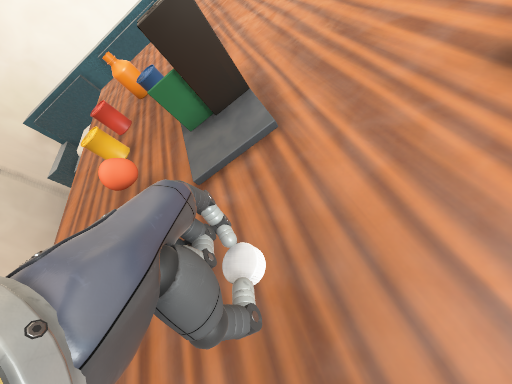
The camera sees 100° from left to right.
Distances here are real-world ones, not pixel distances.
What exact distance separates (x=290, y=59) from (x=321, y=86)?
0.117m

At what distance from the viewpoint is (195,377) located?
8.59 inches

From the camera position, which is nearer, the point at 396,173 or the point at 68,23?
the point at 396,173

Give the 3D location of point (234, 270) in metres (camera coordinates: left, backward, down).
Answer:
(0.017, -0.175, 0.063)

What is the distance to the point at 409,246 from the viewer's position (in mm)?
180

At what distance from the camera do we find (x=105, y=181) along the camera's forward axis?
366 millimetres

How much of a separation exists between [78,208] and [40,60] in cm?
205.8

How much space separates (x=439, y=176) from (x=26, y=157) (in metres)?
3.243

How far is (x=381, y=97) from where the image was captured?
260 mm

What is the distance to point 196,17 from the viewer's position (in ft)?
0.965

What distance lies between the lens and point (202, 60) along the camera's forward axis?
0.332 metres

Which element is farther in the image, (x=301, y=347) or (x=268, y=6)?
(x=268, y=6)

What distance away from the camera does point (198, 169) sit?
0.354 meters

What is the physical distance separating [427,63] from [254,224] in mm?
276

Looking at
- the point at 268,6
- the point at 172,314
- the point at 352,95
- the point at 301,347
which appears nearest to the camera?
the point at 172,314

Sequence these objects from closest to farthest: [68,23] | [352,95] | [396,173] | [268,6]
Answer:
1. [396,173]
2. [352,95]
3. [268,6]
4. [68,23]

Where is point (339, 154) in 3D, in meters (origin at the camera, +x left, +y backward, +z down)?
(-0.098, -0.253, -0.044)

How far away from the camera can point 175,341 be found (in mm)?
248

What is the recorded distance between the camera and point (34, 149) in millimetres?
2186

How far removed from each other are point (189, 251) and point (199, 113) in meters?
0.356

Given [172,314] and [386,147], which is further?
[386,147]

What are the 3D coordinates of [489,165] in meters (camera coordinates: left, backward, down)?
(-0.192, -0.178, -0.022)

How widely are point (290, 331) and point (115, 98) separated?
1.086 m
